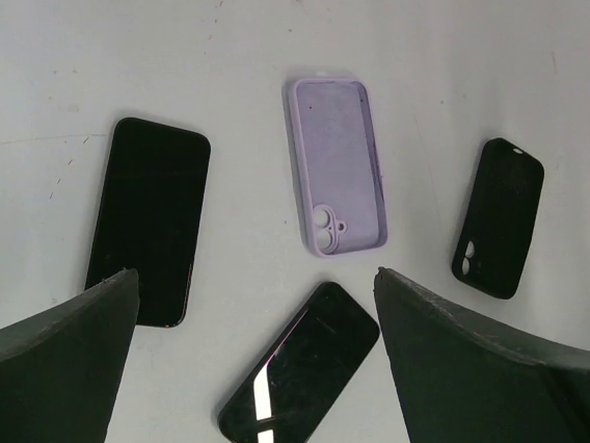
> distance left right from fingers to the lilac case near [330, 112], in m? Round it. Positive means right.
0.07
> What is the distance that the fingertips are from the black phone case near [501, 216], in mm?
342
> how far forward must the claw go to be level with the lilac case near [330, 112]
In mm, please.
219
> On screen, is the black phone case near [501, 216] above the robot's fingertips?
yes
